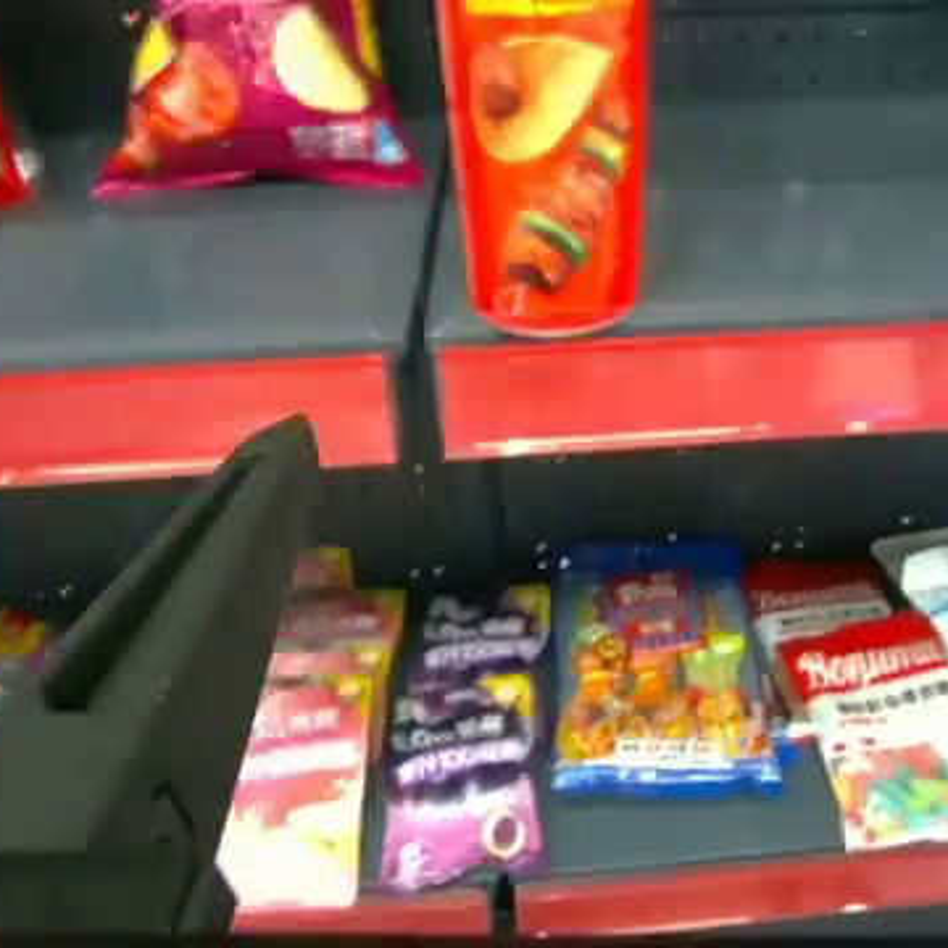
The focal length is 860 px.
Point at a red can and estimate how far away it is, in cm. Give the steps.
Pixel: (541, 159)
Edge pixels: (456, 167), (643, 167)
Size in pixels = 643 - 456 = 187 px
Physical size: about 6.3 cm
Distance = focal length * physical size / size in pixels = 860 * 6.3 / 187 = 29.0 cm
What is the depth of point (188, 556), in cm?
9.7
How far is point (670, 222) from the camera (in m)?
0.382
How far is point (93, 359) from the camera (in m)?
0.300
